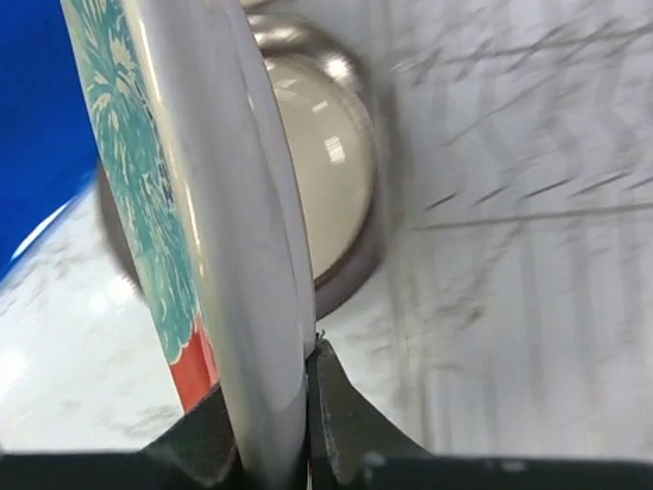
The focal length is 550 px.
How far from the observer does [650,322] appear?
0.366 metres

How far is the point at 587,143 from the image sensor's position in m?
0.379

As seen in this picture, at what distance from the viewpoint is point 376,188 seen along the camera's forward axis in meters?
0.395

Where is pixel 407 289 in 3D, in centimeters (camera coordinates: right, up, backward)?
(5.7, -3.1, -39.0)

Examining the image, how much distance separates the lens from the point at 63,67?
43.8cm

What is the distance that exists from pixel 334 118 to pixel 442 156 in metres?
0.082

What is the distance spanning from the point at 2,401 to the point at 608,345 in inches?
18.31

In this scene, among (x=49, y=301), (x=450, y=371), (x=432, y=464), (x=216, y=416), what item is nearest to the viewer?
(x=432, y=464)

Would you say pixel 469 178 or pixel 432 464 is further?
pixel 469 178

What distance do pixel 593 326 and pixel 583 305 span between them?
0.050 feet

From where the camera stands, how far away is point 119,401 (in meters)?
0.415

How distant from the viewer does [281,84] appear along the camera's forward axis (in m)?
0.412

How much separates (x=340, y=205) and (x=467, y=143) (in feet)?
0.321

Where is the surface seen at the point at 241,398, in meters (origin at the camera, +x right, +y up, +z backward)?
(-0.014, -0.026, -0.090)

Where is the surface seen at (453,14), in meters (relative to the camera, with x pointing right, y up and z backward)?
(0.089, 0.161, -0.397)

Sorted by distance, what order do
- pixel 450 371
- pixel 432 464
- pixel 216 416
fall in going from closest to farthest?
pixel 432 464, pixel 216 416, pixel 450 371

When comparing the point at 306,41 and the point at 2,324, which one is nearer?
the point at 306,41

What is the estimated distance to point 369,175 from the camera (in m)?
0.398

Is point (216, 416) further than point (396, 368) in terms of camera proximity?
No

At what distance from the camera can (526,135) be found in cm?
38.5

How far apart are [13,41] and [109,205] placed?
7.20 inches

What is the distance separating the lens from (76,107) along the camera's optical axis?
434 millimetres

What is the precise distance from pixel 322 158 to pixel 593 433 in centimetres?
26.4
